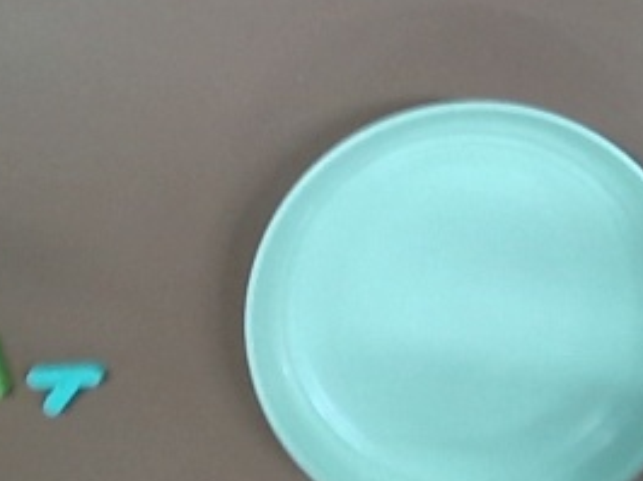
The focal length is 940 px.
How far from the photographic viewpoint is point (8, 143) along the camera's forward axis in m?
0.43

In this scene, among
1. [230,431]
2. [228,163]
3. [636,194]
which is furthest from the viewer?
[230,431]

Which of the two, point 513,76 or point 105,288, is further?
point 105,288

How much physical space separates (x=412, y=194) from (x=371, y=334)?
68 mm

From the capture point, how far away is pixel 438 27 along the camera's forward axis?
0.40 metres

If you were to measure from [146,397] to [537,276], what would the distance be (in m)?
0.19

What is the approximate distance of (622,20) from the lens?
394mm

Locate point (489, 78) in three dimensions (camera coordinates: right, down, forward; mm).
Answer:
(74, -71, 404)

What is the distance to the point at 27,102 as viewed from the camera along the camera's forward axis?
0.42 m

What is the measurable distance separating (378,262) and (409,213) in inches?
1.04

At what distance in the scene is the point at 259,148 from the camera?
1.378 ft

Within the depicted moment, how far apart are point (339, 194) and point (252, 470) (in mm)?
145

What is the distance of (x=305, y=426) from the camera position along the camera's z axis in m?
0.43

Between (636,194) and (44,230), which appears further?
(44,230)

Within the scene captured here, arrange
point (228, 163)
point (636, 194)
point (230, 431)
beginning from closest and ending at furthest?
point (636, 194) < point (228, 163) < point (230, 431)

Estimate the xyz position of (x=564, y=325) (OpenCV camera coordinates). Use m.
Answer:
(0.110, 0.038, 0.422)

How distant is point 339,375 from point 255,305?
0.187 feet

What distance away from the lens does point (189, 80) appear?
0.41 metres

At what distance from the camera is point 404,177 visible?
0.41m

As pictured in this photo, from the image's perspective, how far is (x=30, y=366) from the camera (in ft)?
1.49

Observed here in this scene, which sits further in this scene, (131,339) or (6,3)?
(131,339)

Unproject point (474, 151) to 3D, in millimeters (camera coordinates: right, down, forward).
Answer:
(66, -39, 401)

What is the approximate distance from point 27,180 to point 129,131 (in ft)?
0.17
